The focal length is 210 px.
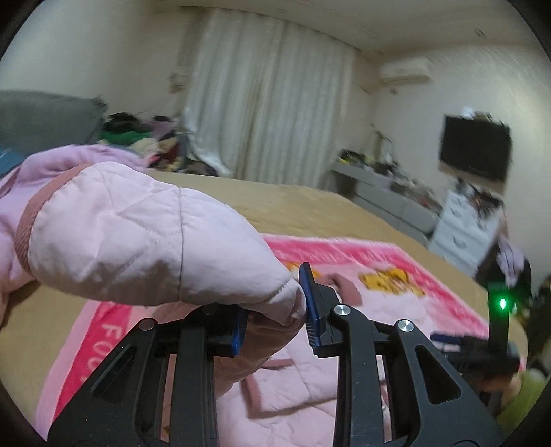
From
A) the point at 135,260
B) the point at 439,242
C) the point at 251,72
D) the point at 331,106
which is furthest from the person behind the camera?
the point at 331,106

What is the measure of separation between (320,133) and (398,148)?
1080mm

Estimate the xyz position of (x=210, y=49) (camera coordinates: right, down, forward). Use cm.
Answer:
(-78.8, -208.0, 189.8)

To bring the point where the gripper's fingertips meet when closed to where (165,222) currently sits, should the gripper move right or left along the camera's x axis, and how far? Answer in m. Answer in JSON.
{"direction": "left", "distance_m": 0.041}

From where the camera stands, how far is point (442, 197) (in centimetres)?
162.4

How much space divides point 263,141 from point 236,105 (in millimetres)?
585

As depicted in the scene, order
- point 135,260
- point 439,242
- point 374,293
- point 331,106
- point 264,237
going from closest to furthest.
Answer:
1. point 135,260
2. point 374,293
3. point 264,237
4. point 439,242
5. point 331,106

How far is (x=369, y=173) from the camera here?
223.4cm

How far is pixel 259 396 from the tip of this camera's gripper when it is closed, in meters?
0.19

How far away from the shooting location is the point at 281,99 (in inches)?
94.28

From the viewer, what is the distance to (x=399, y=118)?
217.0 cm

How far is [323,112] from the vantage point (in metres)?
2.60

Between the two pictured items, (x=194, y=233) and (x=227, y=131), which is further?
(x=227, y=131)

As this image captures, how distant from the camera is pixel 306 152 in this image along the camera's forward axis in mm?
2787

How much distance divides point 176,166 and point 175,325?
91.52 inches

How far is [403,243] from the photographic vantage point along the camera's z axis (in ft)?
3.06

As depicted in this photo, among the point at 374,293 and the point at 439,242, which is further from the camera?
the point at 439,242

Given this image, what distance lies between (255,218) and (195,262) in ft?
2.77

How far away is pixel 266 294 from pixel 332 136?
9.970 feet

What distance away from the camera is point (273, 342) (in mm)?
88

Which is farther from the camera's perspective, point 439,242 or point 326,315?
point 439,242

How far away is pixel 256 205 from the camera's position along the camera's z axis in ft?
3.58

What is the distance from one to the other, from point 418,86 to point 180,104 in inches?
116.61

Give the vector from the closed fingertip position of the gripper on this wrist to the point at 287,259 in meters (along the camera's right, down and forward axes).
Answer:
(0.038, 0.086, 0.495)

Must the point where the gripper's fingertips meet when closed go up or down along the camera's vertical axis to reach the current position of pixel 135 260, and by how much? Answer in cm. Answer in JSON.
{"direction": "up", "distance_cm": 2.1}

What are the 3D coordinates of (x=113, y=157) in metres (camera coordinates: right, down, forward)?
(-0.651, -0.248, 0.648)

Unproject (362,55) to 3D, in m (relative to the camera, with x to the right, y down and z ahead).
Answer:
(1.335, -2.514, 2.333)
